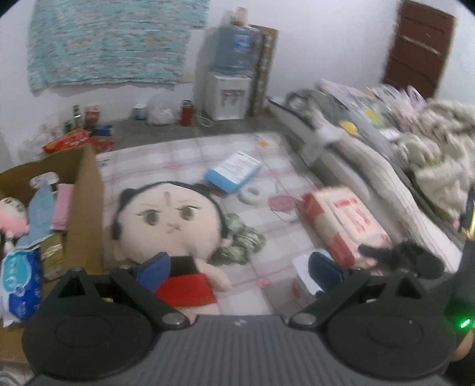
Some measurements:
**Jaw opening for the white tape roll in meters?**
~0.046m

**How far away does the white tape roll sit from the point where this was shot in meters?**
~0.454m

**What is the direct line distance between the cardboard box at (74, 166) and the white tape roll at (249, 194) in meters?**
~0.369m

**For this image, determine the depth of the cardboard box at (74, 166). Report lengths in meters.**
~0.351m

